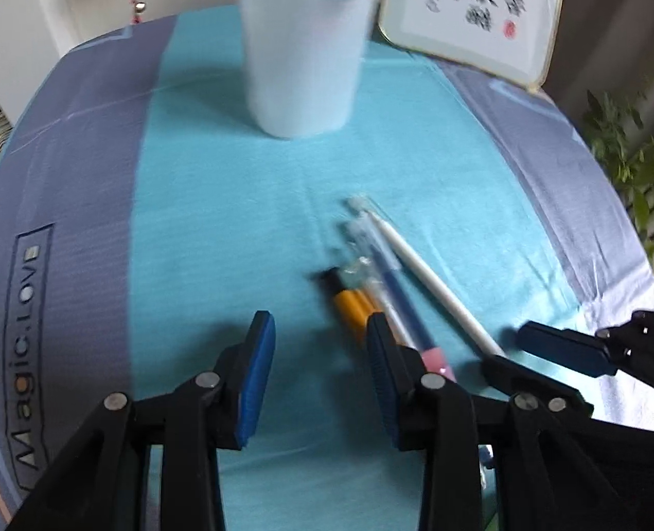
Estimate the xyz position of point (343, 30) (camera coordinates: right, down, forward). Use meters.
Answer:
(0.009, -0.114, 0.123)

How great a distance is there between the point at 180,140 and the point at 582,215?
0.302 m

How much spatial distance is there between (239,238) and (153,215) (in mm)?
53

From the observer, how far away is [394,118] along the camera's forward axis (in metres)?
0.202

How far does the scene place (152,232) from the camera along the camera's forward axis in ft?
0.491

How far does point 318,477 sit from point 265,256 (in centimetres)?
10.6

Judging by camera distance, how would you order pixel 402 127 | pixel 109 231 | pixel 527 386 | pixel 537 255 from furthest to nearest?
pixel 402 127
pixel 537 255
pixel 109 231
pixel 527 386

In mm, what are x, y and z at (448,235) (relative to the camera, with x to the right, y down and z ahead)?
(68, -16, 167)

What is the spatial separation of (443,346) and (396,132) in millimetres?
141

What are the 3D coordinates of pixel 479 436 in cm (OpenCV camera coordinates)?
(4.1, 4.7, 7.0)

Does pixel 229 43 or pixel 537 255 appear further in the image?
pixel 229 43

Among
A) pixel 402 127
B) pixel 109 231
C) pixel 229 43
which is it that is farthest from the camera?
pixel 229 43

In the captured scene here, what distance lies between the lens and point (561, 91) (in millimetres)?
553

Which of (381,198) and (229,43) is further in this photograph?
(229,43)

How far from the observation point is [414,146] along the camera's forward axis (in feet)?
0.632

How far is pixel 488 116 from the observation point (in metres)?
0.219

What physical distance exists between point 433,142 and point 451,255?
0.087 metres

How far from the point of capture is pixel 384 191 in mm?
174

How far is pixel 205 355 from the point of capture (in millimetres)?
129

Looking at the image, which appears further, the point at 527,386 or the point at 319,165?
the point at 319,165

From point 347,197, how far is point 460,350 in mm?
101

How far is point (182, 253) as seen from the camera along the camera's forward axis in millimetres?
147

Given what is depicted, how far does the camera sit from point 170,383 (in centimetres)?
12.1
